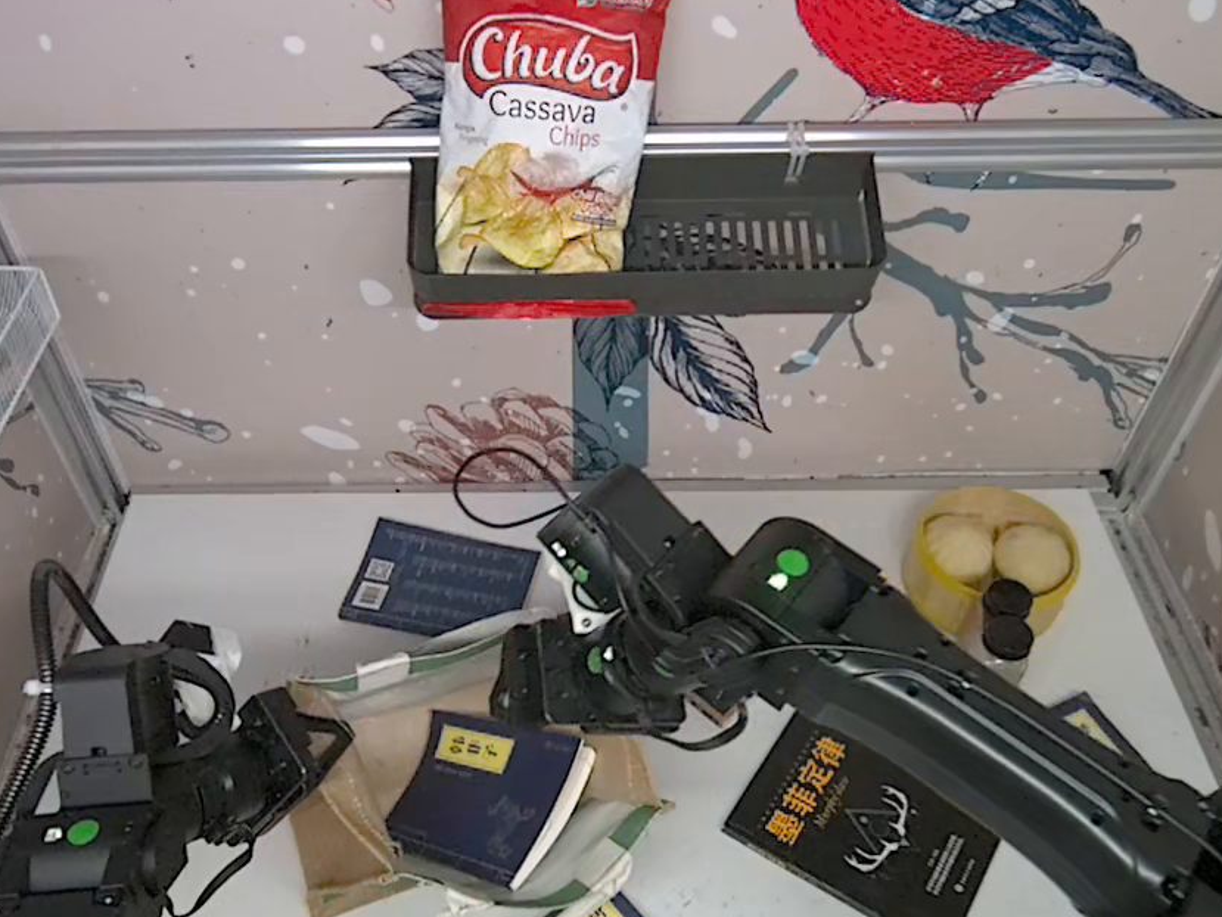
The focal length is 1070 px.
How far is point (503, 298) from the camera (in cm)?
90.7
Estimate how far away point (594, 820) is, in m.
0.855
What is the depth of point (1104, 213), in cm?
102.7
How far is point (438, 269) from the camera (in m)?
0.915
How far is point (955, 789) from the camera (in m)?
0.491
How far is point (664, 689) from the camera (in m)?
0.597
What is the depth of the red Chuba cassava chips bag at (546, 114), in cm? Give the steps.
True size ≈ 16.9 cm
Opposite edges: (442, 112), (649, 117)
Size in the image = sqrt((649 - 442)^2 + (117 - 112)^2) = 207 px
Depth = focal length * true size / size in the image = 1070 * 16.9 / 207 = 87.4 cm
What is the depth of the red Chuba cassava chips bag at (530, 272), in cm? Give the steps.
True size ≈ 15.0 cm
Opposite edges: (441, 272), (618, 273)
Size in the image = sqrt((618 - 441)^2 + (273 - 272)^2) = 177 px
Depth = focal length * true size / size in the image = 1070 * 15.0 / 177 = 90.7 cm
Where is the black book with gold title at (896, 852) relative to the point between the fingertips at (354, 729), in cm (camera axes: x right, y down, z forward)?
44.0, 12.6, 13.5
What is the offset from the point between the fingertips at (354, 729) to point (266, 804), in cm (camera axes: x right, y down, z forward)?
-3.9, 3.5, -9.4
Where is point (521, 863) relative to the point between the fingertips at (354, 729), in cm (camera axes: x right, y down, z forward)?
12.1, 10.8, 3.4
